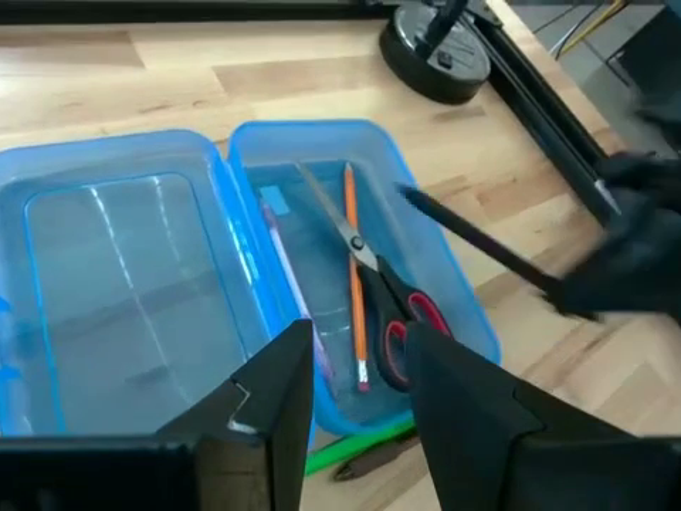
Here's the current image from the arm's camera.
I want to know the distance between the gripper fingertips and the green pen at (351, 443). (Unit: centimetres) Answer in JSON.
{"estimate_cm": 20.2}
